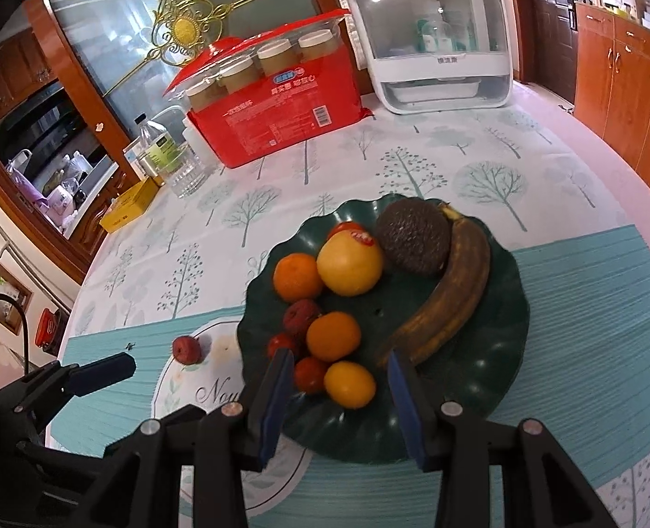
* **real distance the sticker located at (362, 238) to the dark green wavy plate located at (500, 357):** 5.4 in
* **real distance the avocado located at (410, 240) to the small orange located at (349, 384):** 4.5 in
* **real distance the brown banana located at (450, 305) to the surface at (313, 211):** 8.5 in
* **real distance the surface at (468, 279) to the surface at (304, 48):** 16.3 in
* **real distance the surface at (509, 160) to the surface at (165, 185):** 29.1 in
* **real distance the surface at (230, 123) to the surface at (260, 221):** 8.2 in
